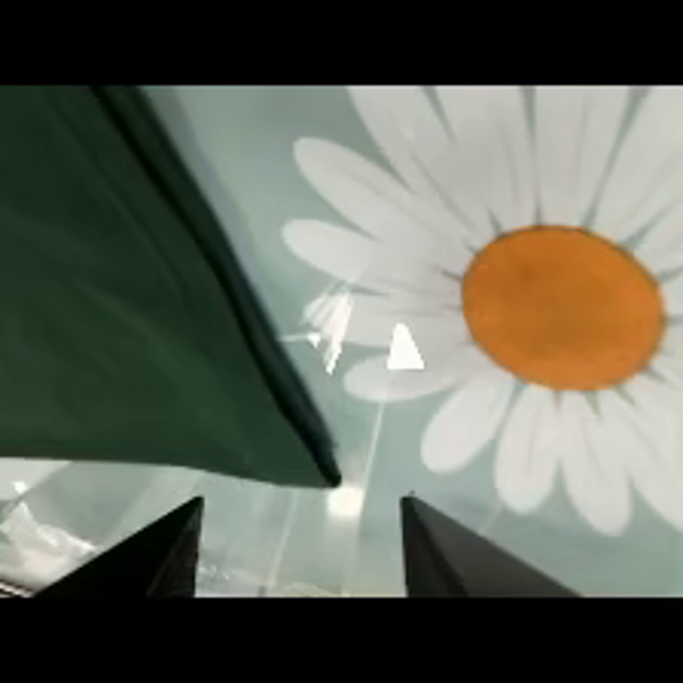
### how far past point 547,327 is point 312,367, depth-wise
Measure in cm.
5.1 cm

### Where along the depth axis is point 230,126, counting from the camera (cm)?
16.3 cm

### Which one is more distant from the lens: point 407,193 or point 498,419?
Point 498,419

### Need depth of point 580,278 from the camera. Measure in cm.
14.6 cm

